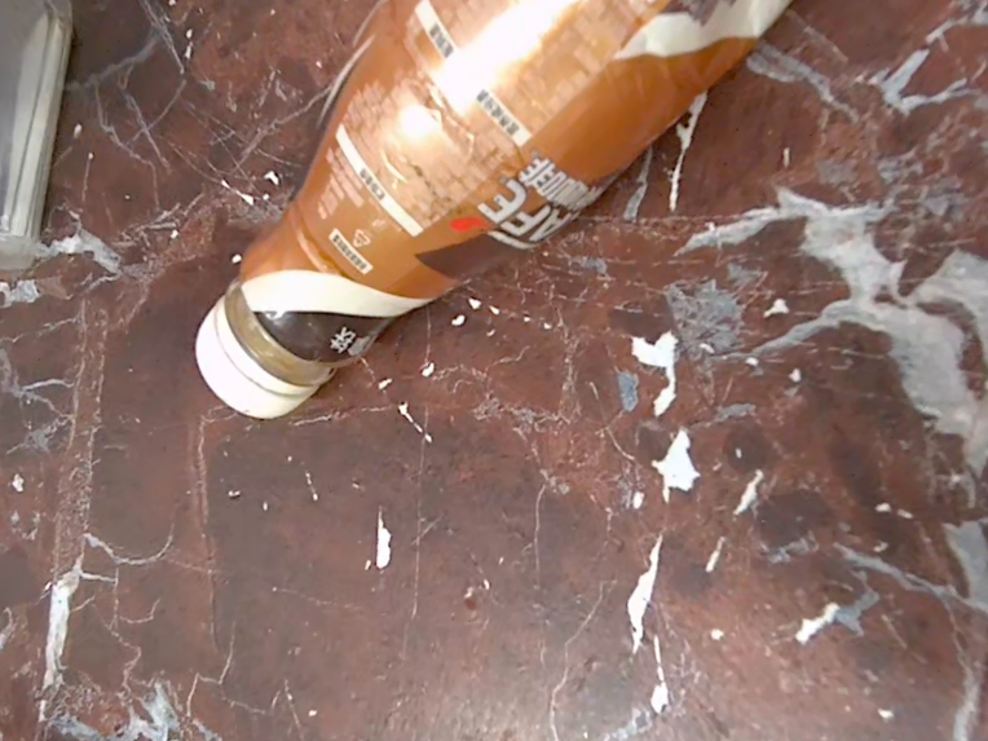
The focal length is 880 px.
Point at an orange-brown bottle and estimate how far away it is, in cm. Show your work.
Position in the image: (541, 60)
Opposite edges: (376, 11), (600, 194)
Size in the image = √((600 - 376)² + (194 - 11)²) = 289 px
True size ≈ 5.4 cm
Distance = focal length · true size / size in the image = 880 · 5.4 / 289 = 16.4 cm
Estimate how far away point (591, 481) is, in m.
0.202
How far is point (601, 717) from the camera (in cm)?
19.6
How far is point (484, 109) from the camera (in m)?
0.160
